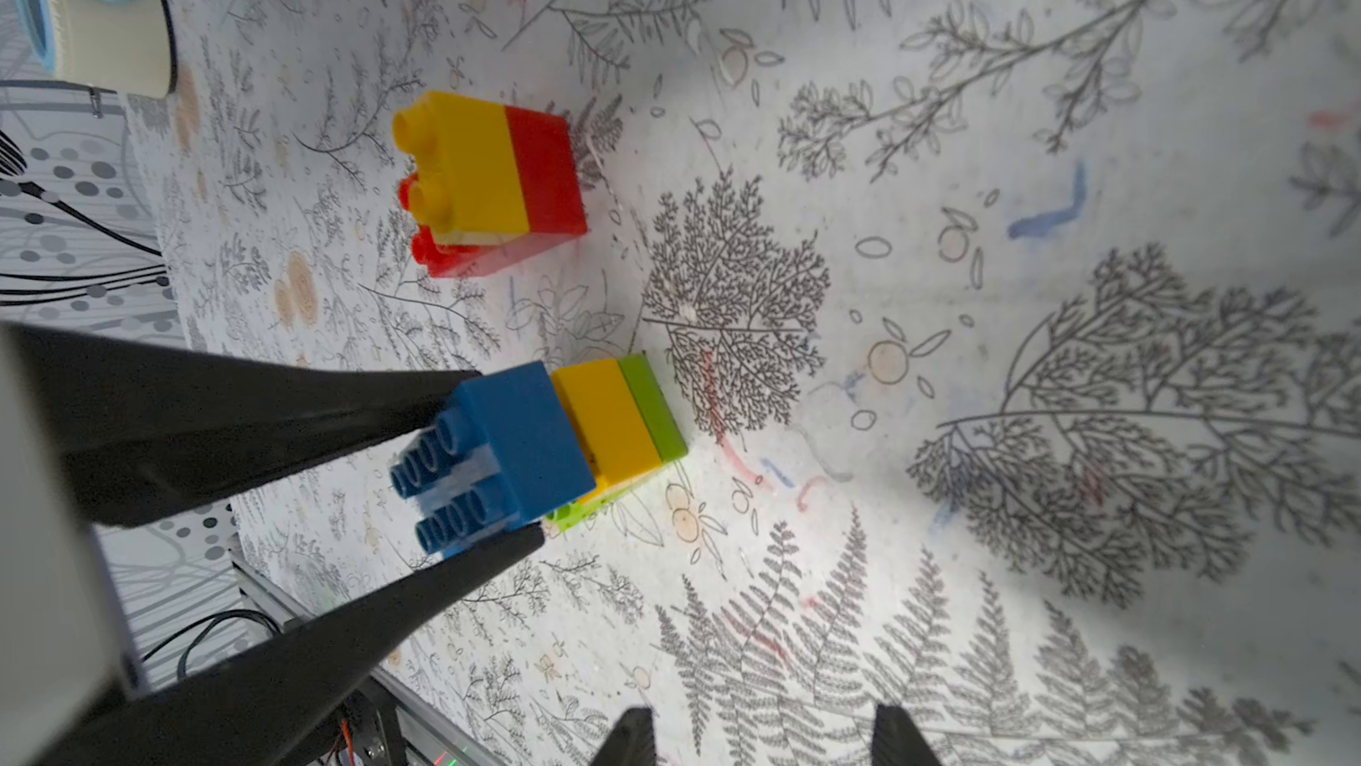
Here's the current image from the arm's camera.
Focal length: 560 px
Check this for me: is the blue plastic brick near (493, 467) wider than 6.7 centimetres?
No
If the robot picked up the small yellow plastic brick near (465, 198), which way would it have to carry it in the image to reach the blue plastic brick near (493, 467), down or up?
down
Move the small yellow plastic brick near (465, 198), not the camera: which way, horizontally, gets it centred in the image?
right
